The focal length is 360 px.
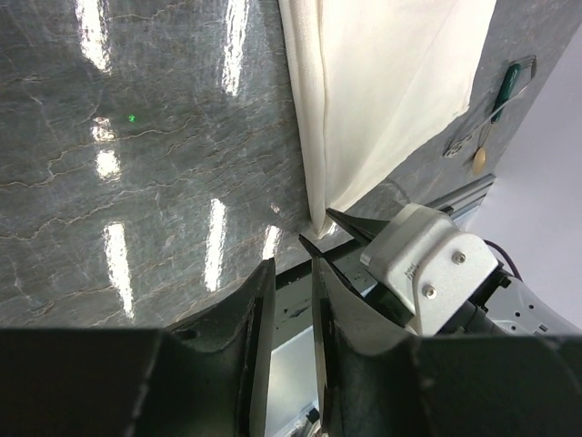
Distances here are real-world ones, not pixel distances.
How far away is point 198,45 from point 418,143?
28.4cm

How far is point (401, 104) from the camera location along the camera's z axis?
316 mm

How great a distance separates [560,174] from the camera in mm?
665

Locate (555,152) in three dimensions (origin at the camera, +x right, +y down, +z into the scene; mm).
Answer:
(484, -127, 659)

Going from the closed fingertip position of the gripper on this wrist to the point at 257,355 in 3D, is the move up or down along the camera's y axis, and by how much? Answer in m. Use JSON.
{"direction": "down", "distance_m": 0.021}

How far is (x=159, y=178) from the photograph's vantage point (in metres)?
0.194

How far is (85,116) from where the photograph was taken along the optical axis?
151 millimetres

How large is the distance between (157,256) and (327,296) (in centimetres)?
15.6

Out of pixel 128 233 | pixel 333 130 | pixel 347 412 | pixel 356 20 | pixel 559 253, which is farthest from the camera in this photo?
pixel 559 253

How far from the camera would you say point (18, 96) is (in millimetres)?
132

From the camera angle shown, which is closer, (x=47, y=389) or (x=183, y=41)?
(x=47, y=389)

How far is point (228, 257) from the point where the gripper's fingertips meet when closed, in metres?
0.137

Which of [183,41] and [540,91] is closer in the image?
[183,41]

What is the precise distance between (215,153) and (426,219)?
0.125 m

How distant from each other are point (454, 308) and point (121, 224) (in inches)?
6.87

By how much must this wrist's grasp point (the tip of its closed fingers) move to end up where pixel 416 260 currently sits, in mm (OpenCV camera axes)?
(53, -1, 2)

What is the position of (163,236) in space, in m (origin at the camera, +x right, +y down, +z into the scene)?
(-0.082, 0.010, 0.220)

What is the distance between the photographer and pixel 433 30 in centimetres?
28.2

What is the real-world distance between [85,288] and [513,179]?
78.7cm

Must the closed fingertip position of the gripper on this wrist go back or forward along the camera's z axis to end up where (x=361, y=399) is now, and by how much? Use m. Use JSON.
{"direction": "back", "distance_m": 0.092}

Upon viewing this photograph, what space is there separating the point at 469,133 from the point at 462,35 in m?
0.191

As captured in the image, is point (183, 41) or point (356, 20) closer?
point (183, 41)

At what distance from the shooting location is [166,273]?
0.788ft

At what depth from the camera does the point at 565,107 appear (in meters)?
0.624

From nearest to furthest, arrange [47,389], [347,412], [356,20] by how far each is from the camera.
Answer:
1. [47,389]
2. [347,412]
3. [356,20]

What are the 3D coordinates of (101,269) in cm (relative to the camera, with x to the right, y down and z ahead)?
(-11.1, 2.8, 20.2)

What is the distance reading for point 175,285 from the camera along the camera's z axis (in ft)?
0.830
